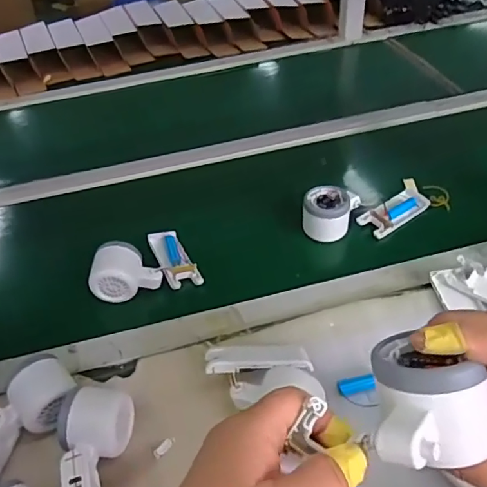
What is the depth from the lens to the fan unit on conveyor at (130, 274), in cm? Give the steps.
Edge pixels: (88, 288), (196, 264)
Actual size across the view ≈ 13.9 cm
Apparent size = sqrt((196 - 88)^2 + (288 - 264)^2) = 111 px
Focal length ≈ 500 px
Depth = focal length * actual size / apparent size = 500 * 13.9 / 111 = 62.6 cm
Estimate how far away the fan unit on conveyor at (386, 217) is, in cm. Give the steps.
Edge pixels: (302, 216), (430, 205)
Actual size across the view ≈ 17.4 cm
Apparent size = sqrt((430 - 302)^2 + (216 - 205)^2) = 128 px
Depth = focal length * actual size / apparent size = 500 * 17.4 / 128 = 68.0 cm
